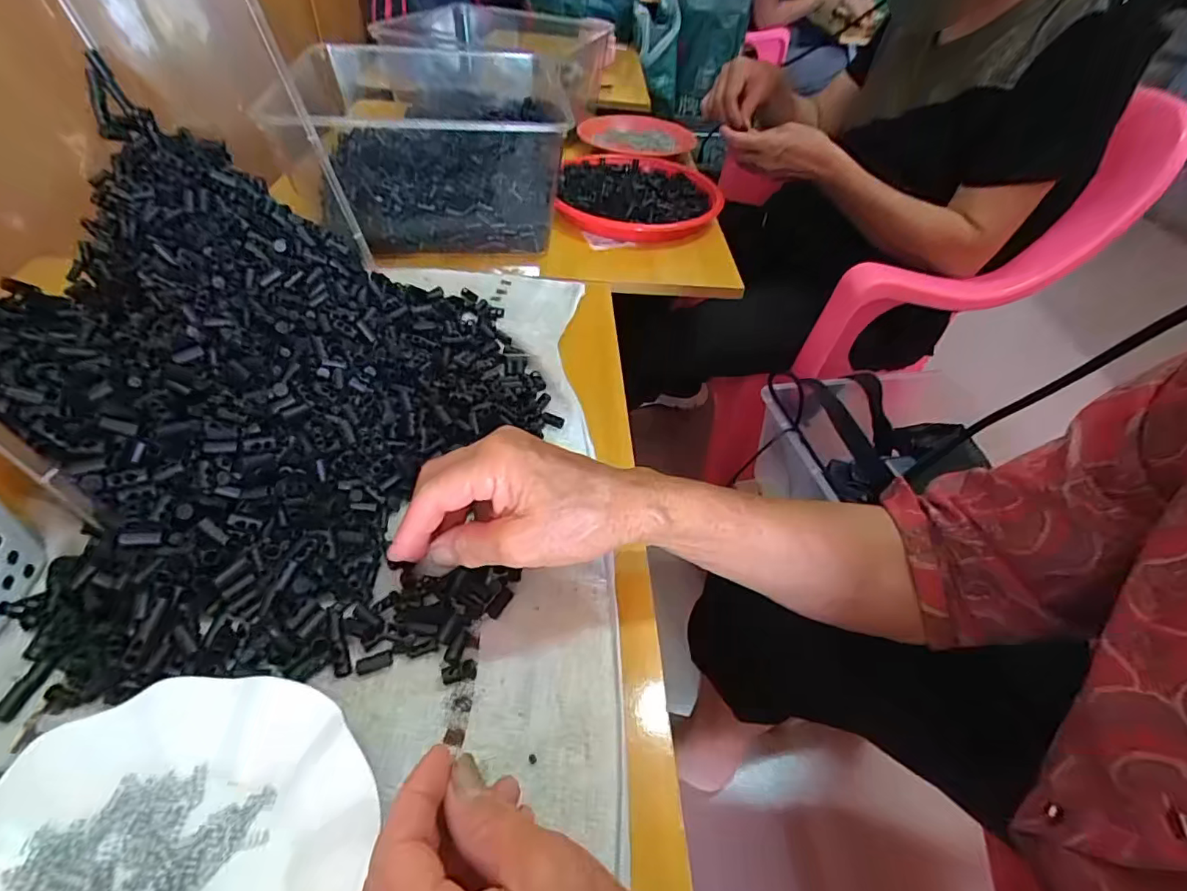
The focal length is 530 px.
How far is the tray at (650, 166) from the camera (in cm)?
76.2
